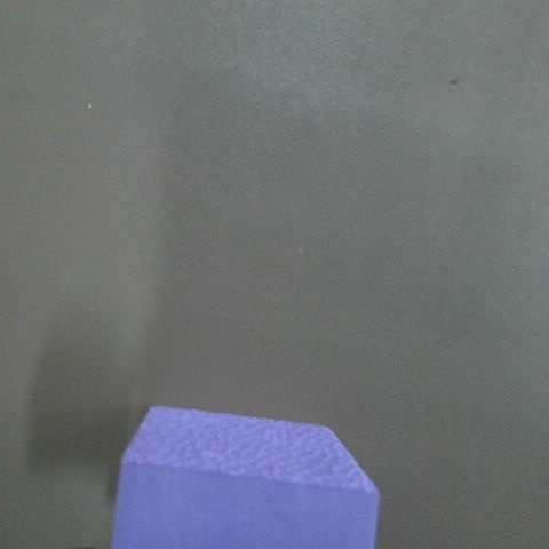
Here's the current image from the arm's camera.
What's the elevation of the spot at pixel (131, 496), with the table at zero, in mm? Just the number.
59

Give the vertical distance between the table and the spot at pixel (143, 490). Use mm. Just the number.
59

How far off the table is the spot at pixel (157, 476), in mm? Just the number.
59

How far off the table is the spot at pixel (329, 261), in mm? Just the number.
0

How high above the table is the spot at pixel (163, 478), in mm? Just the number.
59

